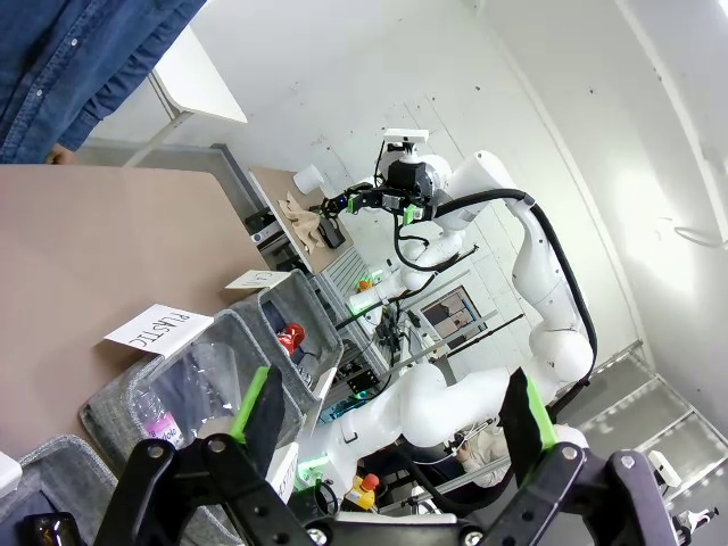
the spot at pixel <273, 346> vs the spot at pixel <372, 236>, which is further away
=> spot at pixel <372, 236>
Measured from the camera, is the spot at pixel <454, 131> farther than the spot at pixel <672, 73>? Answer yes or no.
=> Yes.
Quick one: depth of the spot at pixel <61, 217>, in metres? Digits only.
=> 0.47
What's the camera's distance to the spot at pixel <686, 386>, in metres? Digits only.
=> 2.46
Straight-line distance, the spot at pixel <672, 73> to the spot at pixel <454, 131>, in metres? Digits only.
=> 1.92
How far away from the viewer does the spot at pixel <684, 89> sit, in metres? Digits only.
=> 1.31
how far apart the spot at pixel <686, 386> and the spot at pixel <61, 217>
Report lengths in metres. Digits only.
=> 3.69
